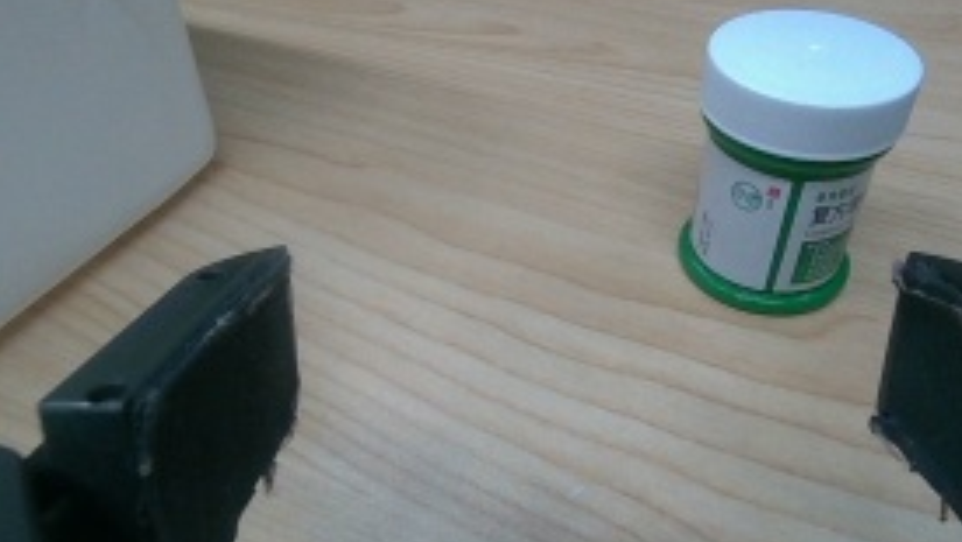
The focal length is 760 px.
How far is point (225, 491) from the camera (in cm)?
7.5
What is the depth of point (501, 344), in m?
0.166
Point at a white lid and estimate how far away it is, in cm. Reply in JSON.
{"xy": [809, 71], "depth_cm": 14.4}
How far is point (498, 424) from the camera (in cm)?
15.0
